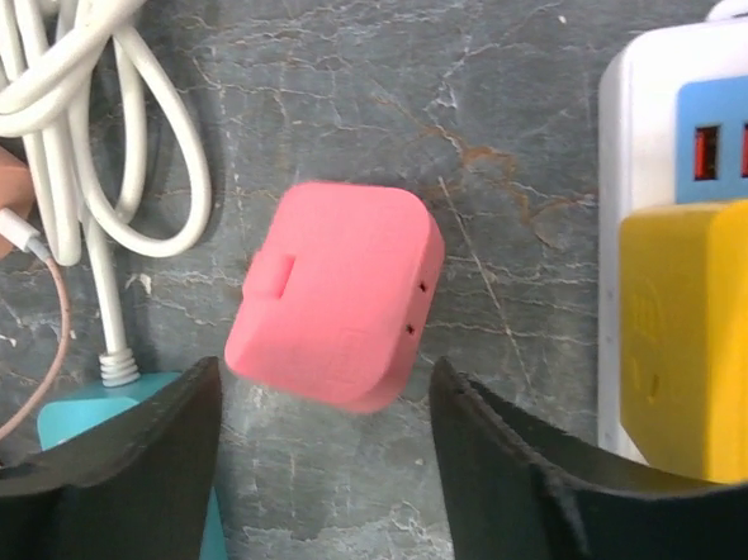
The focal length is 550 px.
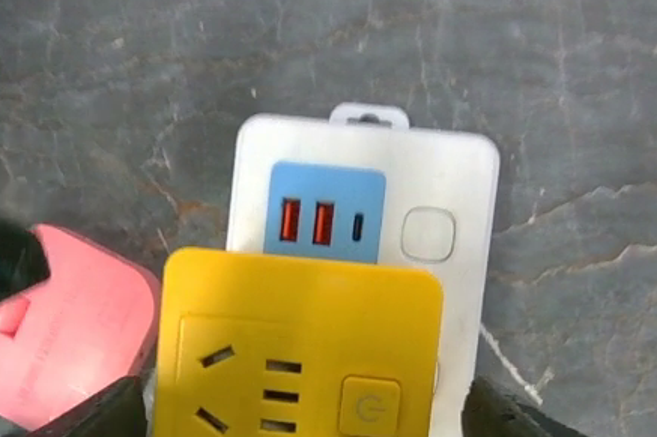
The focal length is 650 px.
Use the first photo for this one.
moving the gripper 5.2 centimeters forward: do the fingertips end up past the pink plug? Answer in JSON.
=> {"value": true}
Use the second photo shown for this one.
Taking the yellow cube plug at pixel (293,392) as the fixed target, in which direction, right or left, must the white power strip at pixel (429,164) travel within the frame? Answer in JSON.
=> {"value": "left"}
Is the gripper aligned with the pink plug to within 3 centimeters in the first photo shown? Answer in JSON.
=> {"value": true}
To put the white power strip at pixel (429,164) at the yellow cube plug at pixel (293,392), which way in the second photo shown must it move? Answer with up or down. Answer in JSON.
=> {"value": "down"}
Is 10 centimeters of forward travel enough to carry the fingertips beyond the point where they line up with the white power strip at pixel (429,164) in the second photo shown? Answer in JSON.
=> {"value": true}
